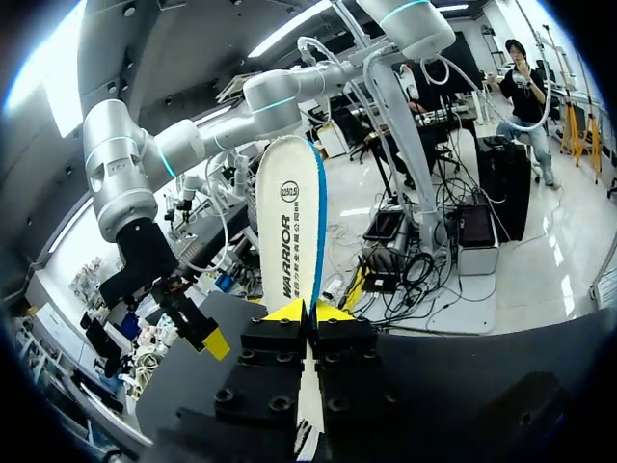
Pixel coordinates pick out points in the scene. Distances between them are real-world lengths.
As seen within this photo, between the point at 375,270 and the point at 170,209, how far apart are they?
197.1cm

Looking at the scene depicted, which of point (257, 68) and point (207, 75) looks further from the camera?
point (257, 68)

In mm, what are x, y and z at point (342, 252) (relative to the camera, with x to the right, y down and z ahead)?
(277, 215, 1732)

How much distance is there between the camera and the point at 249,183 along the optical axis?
78.51 inches

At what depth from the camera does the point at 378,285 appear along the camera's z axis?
3.690 feet

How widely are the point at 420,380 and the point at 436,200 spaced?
997mm

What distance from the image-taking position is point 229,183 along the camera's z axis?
78.14 inches

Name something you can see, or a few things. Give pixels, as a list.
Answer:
- insole (288, 226)

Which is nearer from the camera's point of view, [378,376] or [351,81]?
[378,376]

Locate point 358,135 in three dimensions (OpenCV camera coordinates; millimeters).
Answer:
(798, -1539, 3116)

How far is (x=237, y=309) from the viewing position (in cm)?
52.7

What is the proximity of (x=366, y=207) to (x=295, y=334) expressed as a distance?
2.116 m

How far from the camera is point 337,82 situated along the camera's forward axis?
2.016 feet

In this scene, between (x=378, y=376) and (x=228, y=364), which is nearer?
(x=378, y=376)

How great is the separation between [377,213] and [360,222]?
2.307 feet

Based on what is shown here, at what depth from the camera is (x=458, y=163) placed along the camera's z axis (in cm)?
173.6

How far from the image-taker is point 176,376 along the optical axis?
38.9cm

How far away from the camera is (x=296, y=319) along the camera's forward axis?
0.097 m
